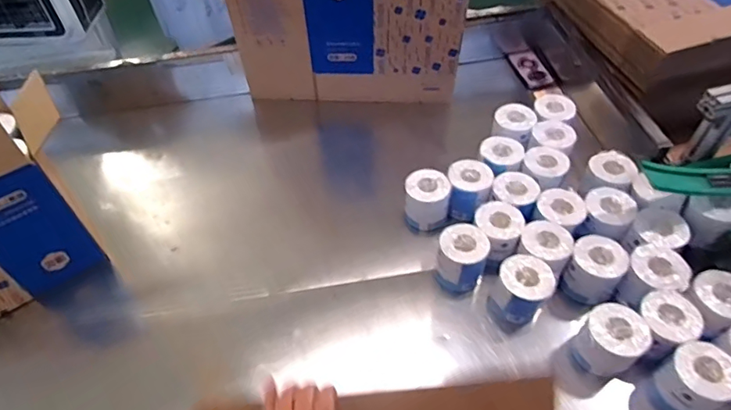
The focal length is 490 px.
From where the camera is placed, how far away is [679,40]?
1.236m

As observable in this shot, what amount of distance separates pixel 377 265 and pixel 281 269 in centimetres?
22.3

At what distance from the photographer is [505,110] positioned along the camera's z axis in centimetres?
130.6

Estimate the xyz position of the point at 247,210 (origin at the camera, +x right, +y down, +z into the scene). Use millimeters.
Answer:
(-296, 14, 1196)

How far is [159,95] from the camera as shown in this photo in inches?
60.50

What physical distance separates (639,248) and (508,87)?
37.91 inches

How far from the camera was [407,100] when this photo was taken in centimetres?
147.6

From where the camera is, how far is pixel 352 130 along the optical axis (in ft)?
5.110

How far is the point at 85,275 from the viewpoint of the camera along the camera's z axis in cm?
109.3

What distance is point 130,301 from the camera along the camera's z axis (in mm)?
1169

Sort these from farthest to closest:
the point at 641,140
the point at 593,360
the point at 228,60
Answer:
the point at 228,60
the point at 641,140
the point at 593,360

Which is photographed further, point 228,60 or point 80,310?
point 228,60

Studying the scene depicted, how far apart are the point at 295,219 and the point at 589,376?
728 mm

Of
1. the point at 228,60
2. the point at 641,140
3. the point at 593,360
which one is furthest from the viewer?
the point at 228,60

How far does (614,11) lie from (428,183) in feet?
2.334

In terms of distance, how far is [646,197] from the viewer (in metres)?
1.113

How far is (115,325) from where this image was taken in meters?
1.151

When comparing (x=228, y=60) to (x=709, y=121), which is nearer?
(x=709, y=121)

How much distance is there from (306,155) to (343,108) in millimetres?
242

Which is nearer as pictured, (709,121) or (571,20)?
(709,121)

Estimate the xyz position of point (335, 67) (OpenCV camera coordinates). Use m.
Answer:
(-0.088, -0.395, 1.406)

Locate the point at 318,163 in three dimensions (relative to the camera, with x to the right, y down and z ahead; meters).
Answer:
(-0.166, -0.143, 1.684)

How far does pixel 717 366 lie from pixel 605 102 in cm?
67.8
